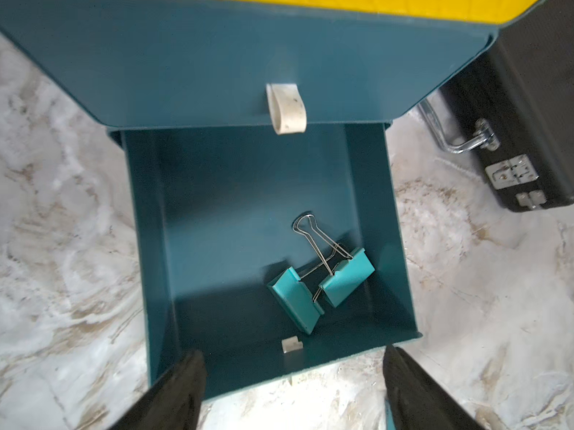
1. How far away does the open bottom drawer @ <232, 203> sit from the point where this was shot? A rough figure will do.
Close to 0.22 m.
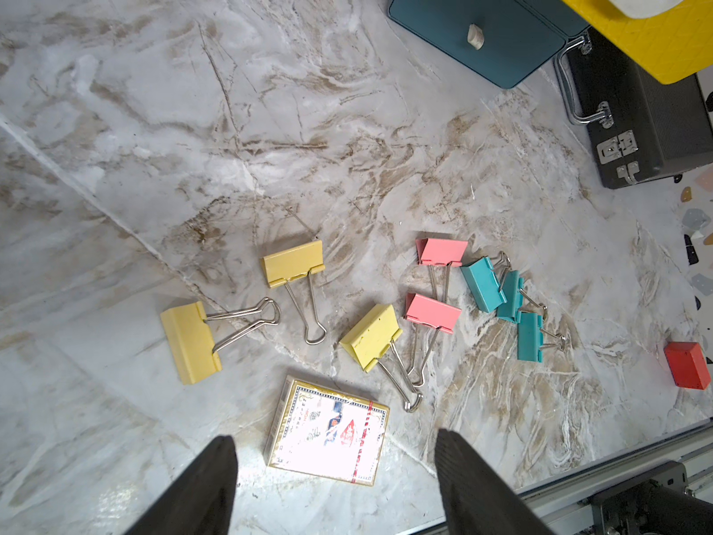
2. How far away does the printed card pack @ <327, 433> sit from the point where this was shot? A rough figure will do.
Close to 0.22 m.
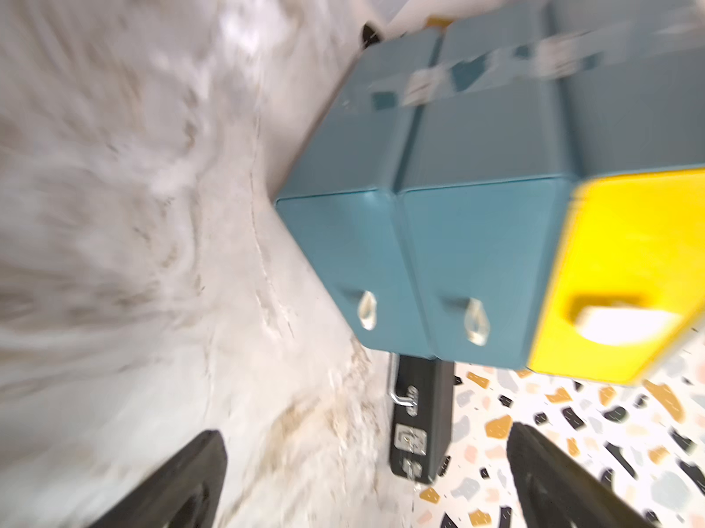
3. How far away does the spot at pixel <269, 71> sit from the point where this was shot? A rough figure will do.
Close to 0.17 m.
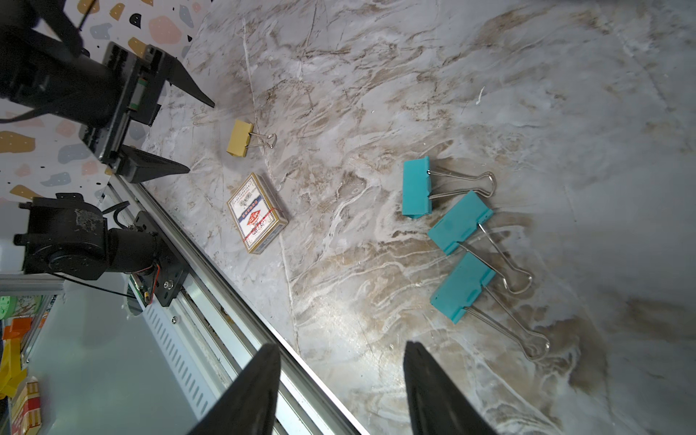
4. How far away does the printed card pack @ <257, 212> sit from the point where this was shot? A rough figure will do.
Close to 0.31 m.
